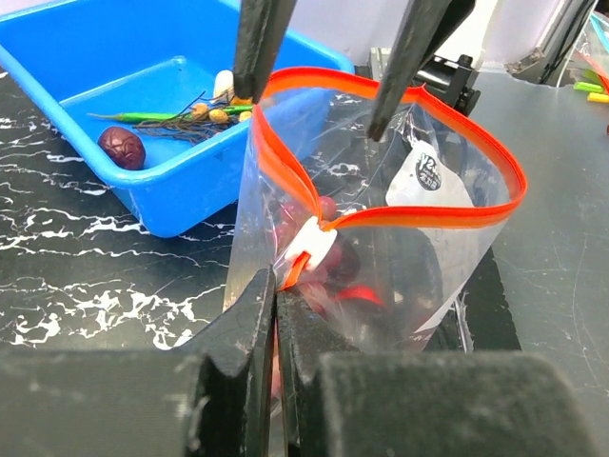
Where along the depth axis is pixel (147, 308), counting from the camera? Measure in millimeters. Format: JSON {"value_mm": 396}
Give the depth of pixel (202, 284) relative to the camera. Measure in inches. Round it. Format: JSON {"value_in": 17}
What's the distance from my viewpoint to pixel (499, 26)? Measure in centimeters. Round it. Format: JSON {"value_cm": 71}
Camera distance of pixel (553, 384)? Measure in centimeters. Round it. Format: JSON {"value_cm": 3}
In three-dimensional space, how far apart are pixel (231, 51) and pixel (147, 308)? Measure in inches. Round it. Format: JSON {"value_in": 16}
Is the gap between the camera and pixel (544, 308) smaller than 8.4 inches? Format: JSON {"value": false}
